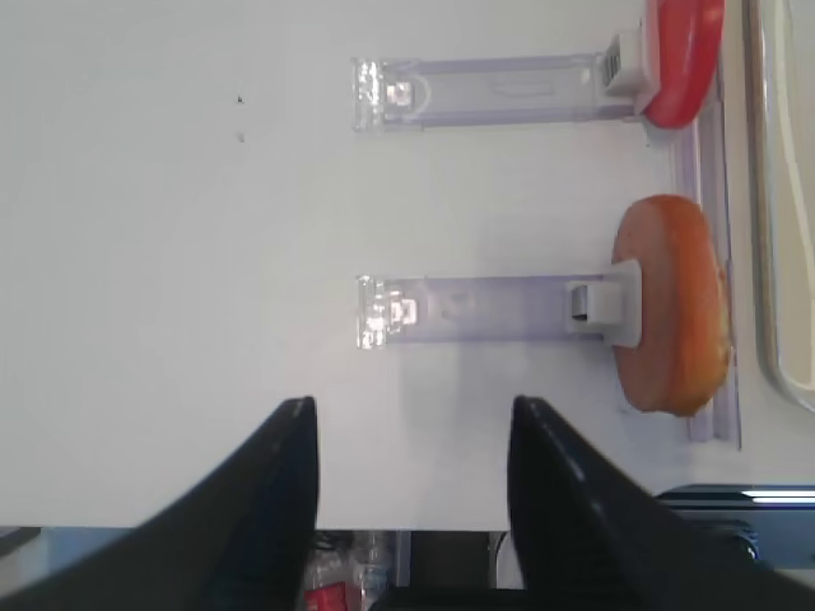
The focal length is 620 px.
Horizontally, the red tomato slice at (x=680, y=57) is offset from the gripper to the right.
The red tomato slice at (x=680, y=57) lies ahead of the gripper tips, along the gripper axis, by 17.5 cm.
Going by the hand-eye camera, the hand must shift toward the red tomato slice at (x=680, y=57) up.
